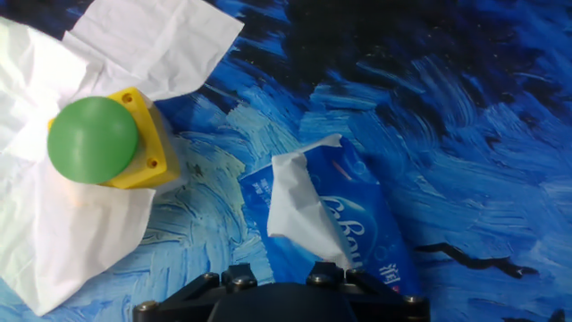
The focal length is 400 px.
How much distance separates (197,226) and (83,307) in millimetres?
107

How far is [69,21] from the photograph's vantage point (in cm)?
37.7

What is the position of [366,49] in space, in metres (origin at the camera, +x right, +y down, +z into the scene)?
(0.070, -0.096, 0.363)

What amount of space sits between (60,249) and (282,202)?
175 mm

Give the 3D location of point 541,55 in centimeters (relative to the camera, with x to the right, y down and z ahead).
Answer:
(22.2, -9.0, 35.6)

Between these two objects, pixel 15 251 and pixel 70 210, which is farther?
pixel 15 251

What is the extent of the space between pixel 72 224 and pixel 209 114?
0.14 m

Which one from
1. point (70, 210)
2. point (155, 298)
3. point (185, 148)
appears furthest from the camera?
point (185, 148)

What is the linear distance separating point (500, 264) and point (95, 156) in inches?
12.15

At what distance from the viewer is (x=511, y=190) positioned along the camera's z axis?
33.1 centimetres

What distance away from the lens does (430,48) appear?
0.36m

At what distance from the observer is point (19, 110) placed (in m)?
0.36

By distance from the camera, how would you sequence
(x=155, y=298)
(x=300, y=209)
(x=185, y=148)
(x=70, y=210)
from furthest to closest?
1. (x=185, y=148)
2. (x=155, y=298)
3. (x=70, y=210)
4. (x=300, y=209)

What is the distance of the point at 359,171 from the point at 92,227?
0.652 ft

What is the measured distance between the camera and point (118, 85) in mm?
359

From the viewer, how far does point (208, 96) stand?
1.176 ft

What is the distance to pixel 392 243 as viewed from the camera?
0.28m

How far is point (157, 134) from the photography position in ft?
0.94

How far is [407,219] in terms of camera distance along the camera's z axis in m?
0.33

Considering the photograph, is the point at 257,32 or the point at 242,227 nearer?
the point at 242,227

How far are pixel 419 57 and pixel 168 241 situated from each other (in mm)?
268

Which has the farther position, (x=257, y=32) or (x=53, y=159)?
(x=257, y=32)

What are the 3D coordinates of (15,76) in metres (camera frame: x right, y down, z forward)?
(-0.246, -0.073, 0.364)
